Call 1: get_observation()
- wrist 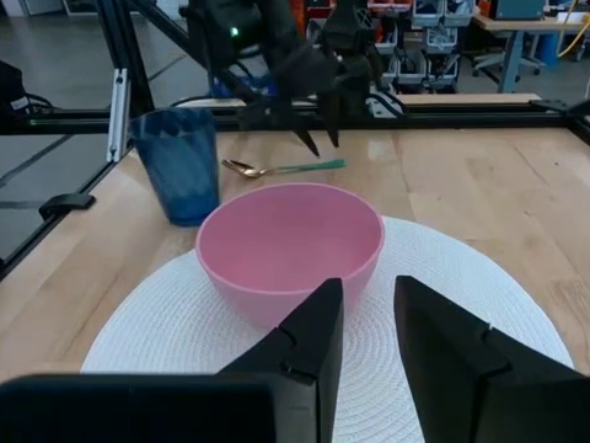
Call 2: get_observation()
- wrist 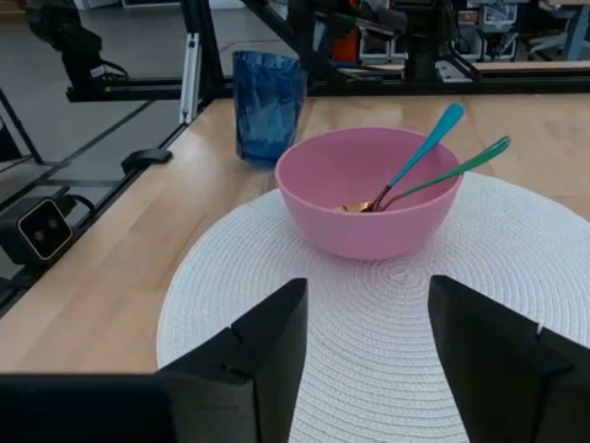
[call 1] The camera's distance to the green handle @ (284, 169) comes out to 22.5 inches.
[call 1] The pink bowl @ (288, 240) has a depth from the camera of 15.6 inches.
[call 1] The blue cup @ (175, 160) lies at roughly 16.4 inches from the camera.
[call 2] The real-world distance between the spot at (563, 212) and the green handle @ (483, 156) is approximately 5.7 inches.
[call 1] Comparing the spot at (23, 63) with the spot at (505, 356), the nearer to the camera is the spot at (505, 356).
